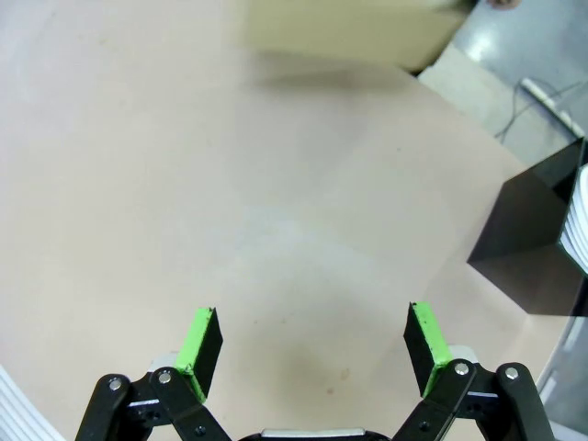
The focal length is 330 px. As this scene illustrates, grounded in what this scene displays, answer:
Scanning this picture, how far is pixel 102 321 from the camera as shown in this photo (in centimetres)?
29.8

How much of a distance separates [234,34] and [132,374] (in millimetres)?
412

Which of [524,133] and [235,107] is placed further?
[524,133]

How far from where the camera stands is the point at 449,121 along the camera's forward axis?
0.356m

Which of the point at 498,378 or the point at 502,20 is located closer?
the point at 498,378

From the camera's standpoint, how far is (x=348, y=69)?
1.195 feet

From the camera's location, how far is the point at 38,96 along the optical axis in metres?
0.349

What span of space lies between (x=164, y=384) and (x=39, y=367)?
34.9cm

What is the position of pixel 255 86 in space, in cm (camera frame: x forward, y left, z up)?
(35.5, 4.8, 15.9)

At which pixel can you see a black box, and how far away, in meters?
(533, 243), 0.219 meters

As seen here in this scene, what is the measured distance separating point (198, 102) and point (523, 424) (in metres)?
0.386

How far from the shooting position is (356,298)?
12.33 inches

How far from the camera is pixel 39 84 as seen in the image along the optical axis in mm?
352

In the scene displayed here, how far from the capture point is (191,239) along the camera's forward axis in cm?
31.9

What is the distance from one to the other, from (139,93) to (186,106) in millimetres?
70

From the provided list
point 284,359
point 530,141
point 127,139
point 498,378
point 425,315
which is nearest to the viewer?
point 498,378

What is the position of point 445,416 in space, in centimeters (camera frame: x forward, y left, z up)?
(7.0, -3.8, -4.9)

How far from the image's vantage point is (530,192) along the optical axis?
0.268m
